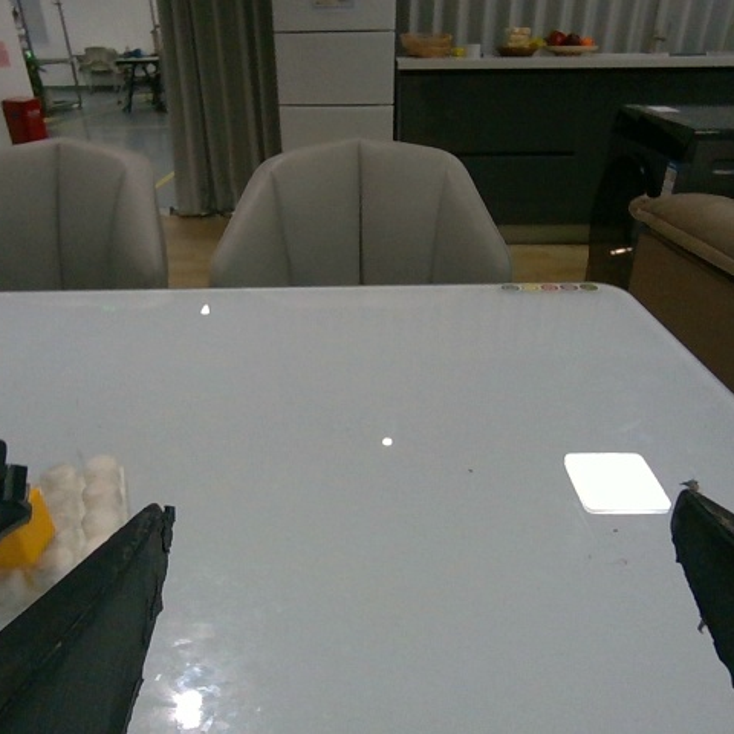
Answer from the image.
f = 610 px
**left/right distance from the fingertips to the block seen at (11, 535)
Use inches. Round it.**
8 in left

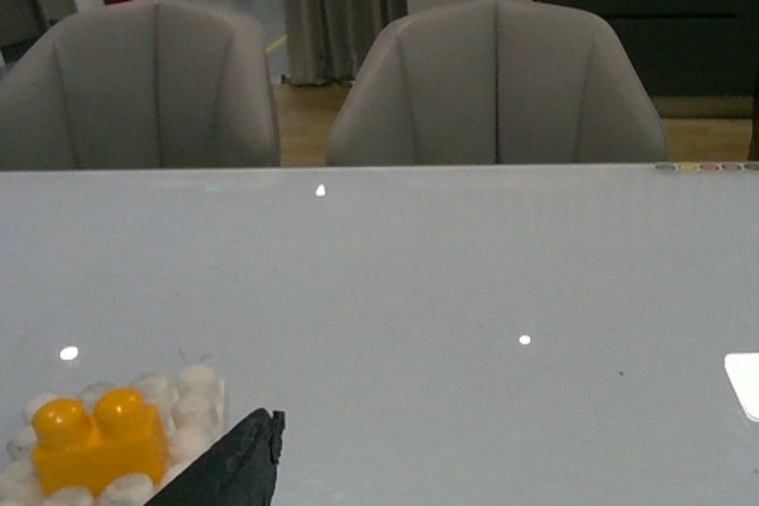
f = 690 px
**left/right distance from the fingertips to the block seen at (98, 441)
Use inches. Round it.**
9 in left

